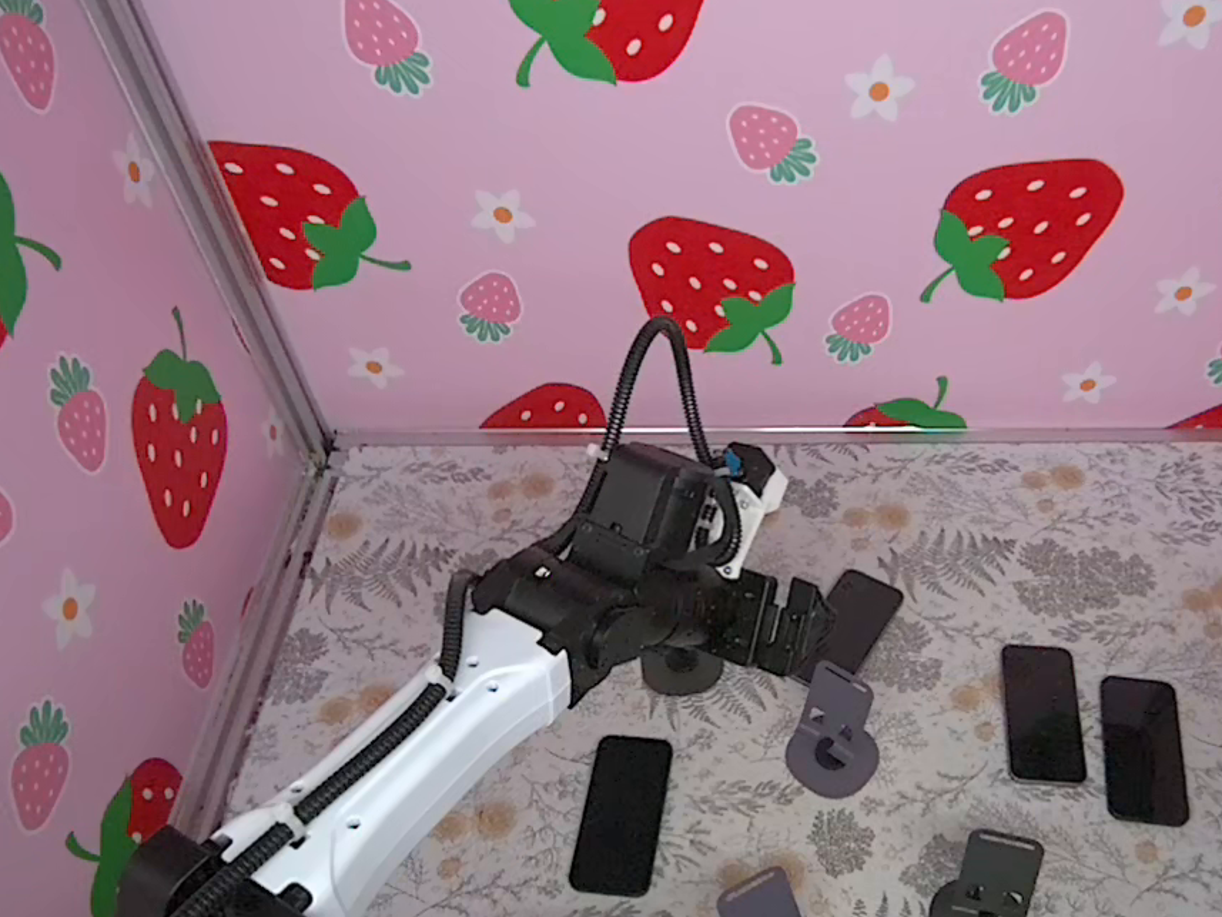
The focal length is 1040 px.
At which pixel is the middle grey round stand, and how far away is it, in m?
(834, 750), 0.916 m
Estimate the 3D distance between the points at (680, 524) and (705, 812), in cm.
39.8
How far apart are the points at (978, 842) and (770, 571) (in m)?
0.401
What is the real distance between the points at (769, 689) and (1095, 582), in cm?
37.2
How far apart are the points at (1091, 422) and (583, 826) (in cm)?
77.0
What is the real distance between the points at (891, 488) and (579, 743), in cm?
46.0
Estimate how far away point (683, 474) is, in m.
0.625
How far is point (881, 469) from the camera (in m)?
1.212
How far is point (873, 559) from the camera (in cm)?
112.5
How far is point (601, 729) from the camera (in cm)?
98.7
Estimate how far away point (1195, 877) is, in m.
0.901
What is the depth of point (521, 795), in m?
0.949
